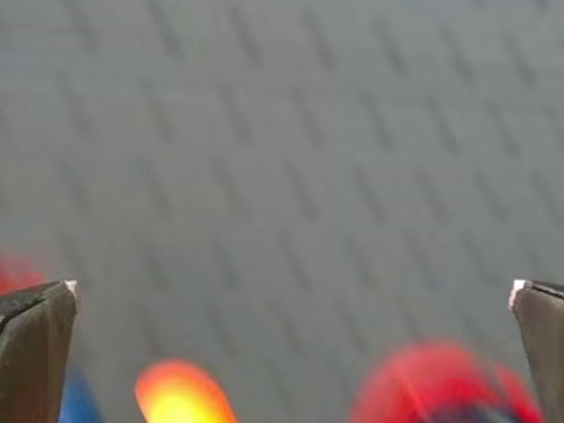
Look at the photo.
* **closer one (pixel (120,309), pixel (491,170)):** pixel (120,309)
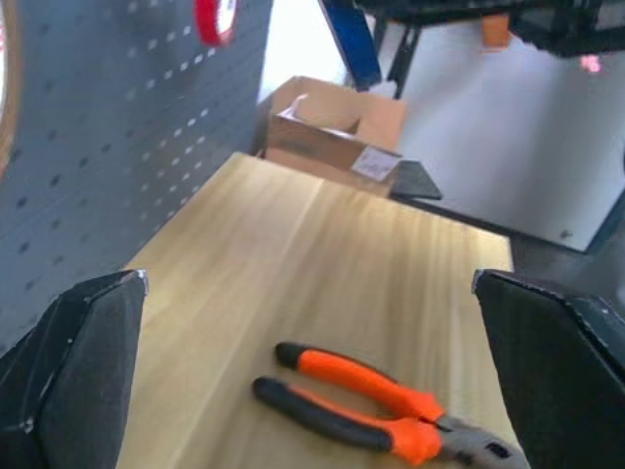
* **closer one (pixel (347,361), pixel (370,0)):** pixel (370,0)
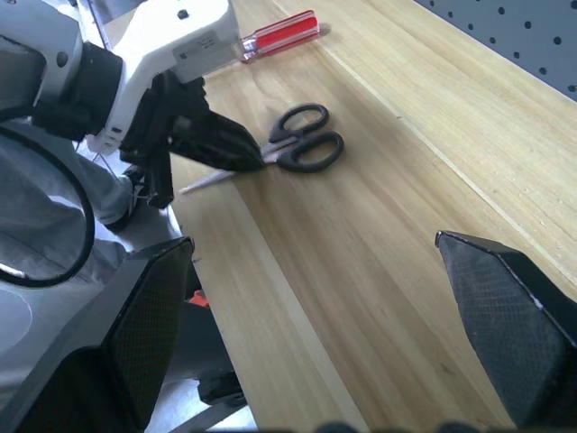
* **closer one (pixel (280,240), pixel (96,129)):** pixel (96,129)
